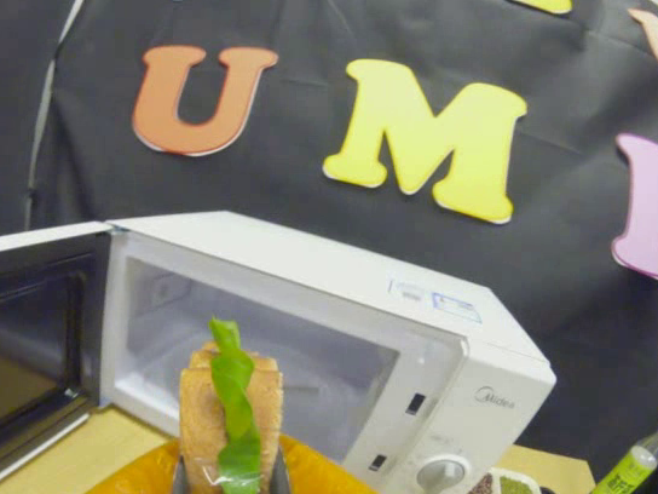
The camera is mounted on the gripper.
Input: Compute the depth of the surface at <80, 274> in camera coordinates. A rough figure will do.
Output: approximately 30 centimeters
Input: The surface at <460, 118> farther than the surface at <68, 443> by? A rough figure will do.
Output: approximately 36 centimeters
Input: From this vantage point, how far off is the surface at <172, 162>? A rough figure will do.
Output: approximately 75 centimeters
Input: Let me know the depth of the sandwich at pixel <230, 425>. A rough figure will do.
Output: approximately 10 centimeters
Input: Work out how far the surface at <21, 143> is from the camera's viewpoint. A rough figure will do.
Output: approximately 79 centimeters
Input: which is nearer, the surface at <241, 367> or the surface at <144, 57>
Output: the surface at <241, 367>
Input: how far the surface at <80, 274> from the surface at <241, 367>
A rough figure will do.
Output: approximately 27 centimeters
